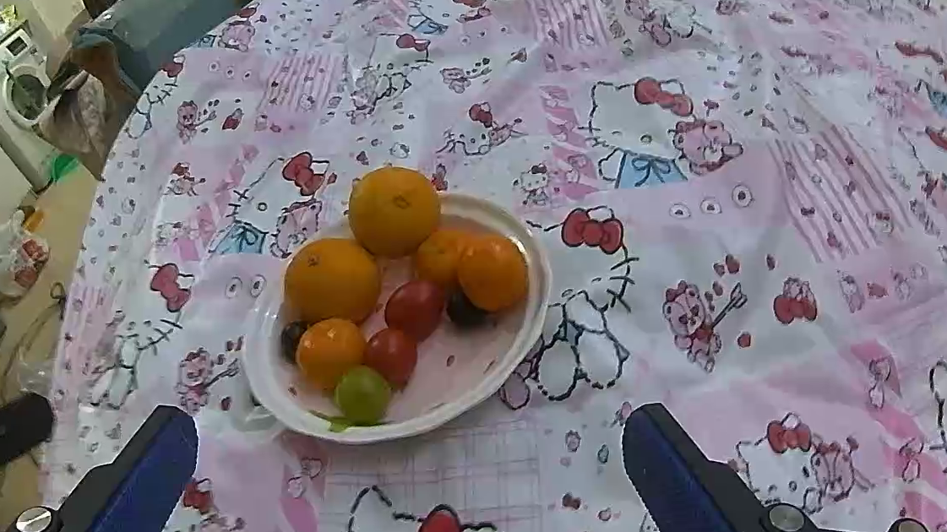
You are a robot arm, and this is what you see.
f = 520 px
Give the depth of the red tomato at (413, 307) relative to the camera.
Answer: 31.1 cm
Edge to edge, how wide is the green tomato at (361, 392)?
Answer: 3.1 cm
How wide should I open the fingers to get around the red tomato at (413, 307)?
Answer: 3.3 cm
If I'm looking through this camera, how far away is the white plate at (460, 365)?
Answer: 29.8 cm
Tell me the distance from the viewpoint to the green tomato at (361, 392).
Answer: 27.2 cm
